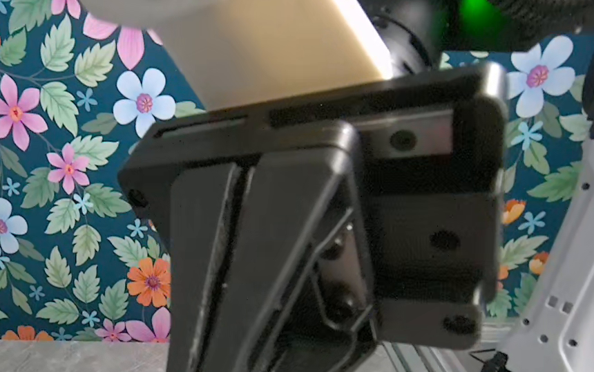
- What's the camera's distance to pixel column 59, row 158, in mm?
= 653
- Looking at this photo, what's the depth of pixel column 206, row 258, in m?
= 0.113
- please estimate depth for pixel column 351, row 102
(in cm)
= 13.4
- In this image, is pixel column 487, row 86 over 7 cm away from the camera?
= yes
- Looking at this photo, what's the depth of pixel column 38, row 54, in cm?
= 61.2
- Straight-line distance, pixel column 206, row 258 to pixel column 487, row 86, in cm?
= 7.2
